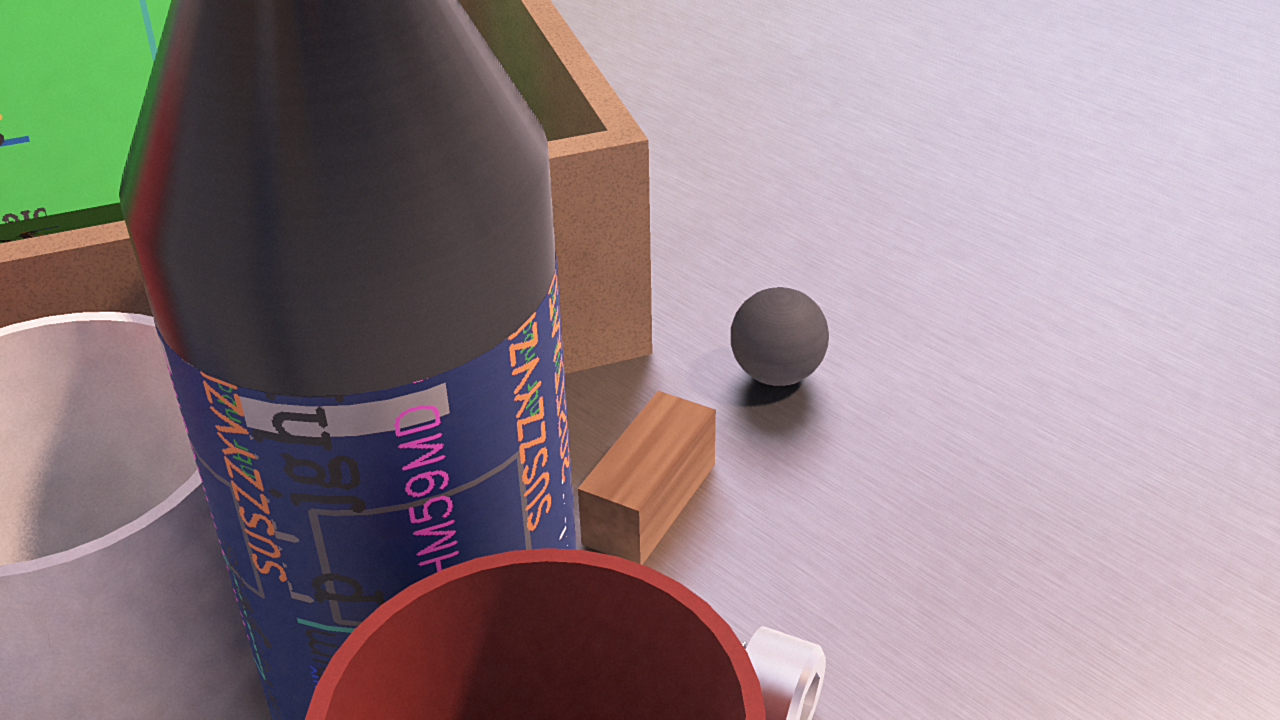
1. I'd like to know the distance between the block at 647,477 and the ball at 779,336. I need it in meters.
0.066 m
2. I'd like to know the distance between the surface at 101,556 and the surface at 193,575. I need it in meters.
0.023 m
3. I'd like to know the distance between the surface at 271,31 and the surface at 490,39. I need it in meters.
0.336 m
4. I'd like to know the distance between the surface at 66,451 and the surface at 86,252. I need it in meters.
0.050 m
